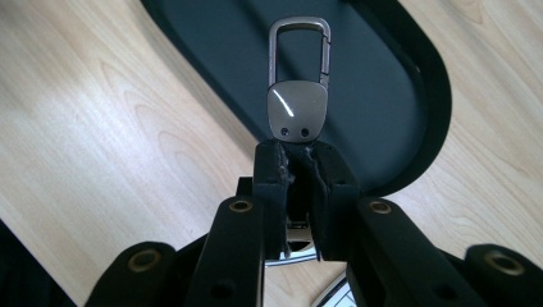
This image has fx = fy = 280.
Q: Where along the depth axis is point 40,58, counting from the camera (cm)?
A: 22.6
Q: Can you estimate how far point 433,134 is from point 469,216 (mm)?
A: 85
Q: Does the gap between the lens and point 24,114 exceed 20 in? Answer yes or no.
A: no
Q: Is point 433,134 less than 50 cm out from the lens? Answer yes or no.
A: yes
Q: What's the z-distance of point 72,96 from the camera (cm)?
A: 22.7
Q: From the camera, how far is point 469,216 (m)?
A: 0.246
